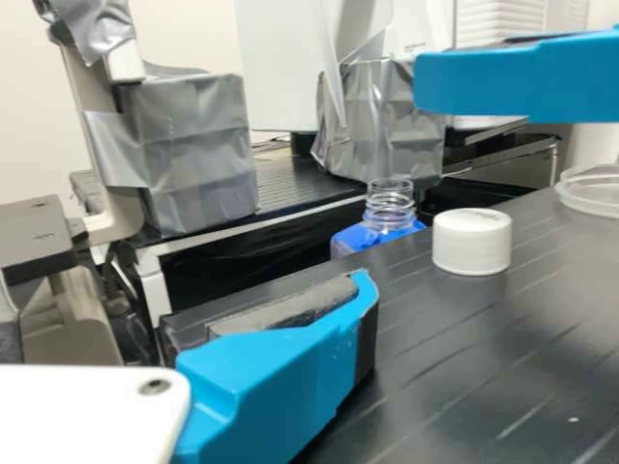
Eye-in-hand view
Measured point to point, the open bottle seen at [387, 217] and the white cap seen at [473, 243] are 96 mm apart.
For the open bottle seen at [387, 217] versus the white cap seen at [473, 243], closer to the camera is the white cap.
Of the bench seen at [503, 367] and the spot at [163, 346], the one farther from the camera is the spot at [163, 346].
Between the spot at [145, 108] and the spot at [553, 386], the lens is nearest to the spot at [553, 386].
